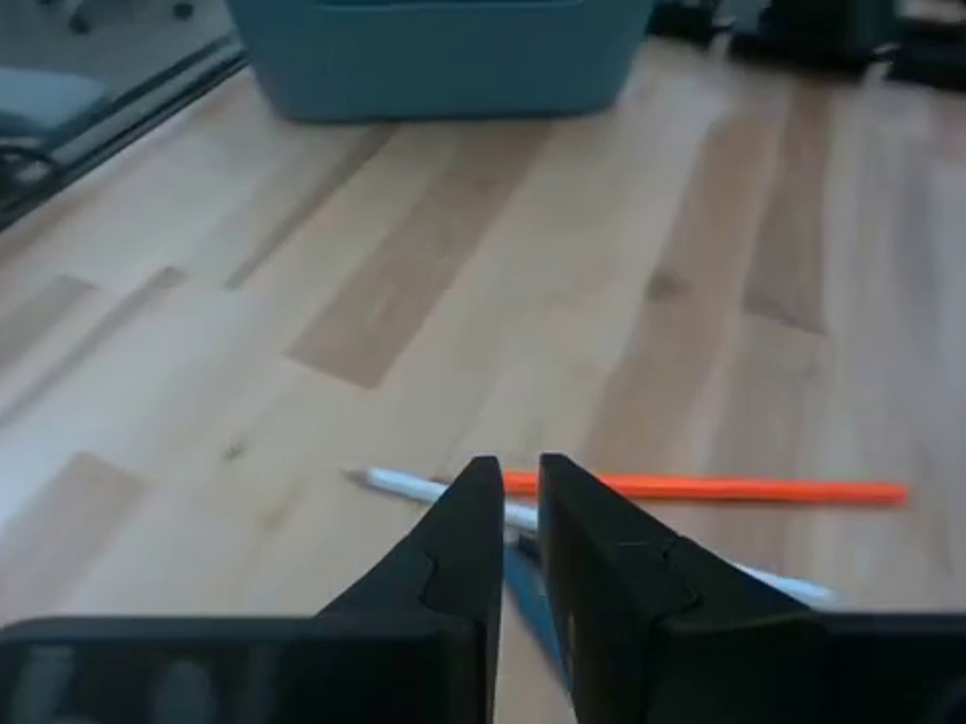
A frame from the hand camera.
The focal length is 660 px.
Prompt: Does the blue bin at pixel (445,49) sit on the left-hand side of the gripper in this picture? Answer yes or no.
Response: yes

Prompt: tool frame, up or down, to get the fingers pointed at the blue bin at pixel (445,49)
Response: up

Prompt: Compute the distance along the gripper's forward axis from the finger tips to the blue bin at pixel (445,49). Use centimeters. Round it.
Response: 32

